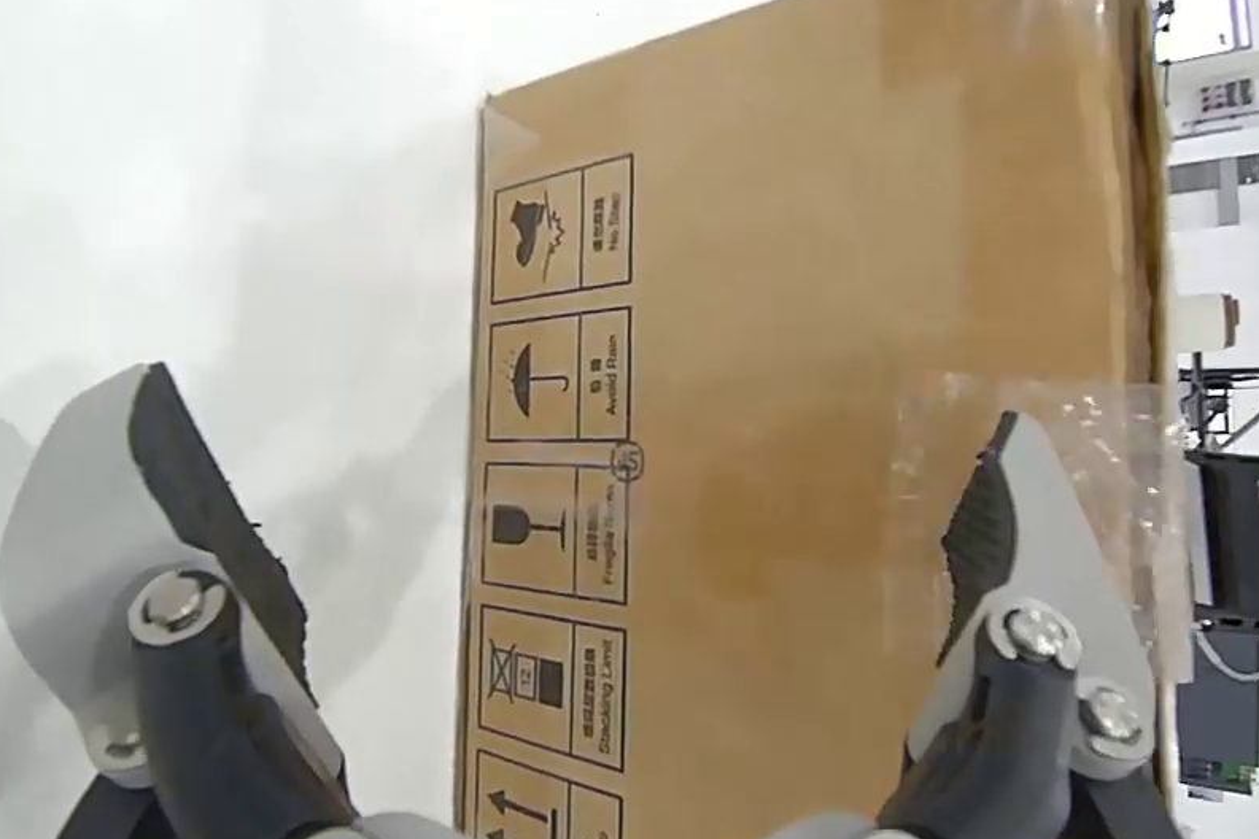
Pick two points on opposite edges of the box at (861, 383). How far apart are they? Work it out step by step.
Real size ≈ 14.7 cm
Endpoints: (474, 369), (1105, 392)
Size in pixels = √((1105 − 474)² + (392 − 369)²) = 631 px
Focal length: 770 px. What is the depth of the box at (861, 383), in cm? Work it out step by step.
Distance from the camera = focal length × real size ÷ size in pixels = 770 × 14.7 ÷ 631 = 17.9 cm
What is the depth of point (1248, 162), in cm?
638.9
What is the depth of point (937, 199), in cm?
14.8
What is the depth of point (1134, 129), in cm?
13.8
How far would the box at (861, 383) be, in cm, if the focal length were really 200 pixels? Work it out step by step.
Distance from the camera = focal length × real size ÷ size in pixels = 200 × 14.7 ÷ 631 = 4.7 cm
